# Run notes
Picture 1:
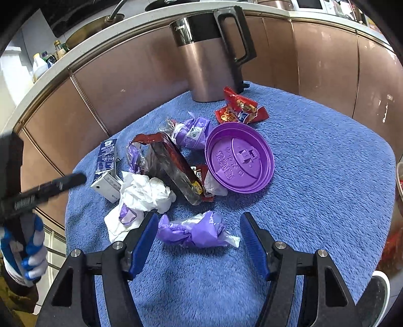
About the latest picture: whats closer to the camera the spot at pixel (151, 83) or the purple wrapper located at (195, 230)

purple wrapper located at (195, 230)

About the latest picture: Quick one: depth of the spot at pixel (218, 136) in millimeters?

173

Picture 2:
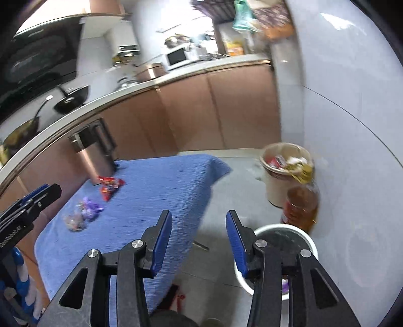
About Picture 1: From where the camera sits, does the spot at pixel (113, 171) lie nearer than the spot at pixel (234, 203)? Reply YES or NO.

NO

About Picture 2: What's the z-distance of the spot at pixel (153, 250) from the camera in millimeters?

72

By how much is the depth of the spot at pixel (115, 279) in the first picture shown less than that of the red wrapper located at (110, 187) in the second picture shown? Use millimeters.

388

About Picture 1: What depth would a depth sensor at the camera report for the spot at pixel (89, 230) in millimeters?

198

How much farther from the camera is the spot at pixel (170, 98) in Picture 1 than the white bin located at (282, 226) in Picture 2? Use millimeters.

89

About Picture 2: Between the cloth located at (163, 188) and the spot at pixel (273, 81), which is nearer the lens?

cloth located at (163, 188)

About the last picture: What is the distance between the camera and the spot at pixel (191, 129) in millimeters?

1251

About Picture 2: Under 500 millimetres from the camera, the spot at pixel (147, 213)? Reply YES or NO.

YES

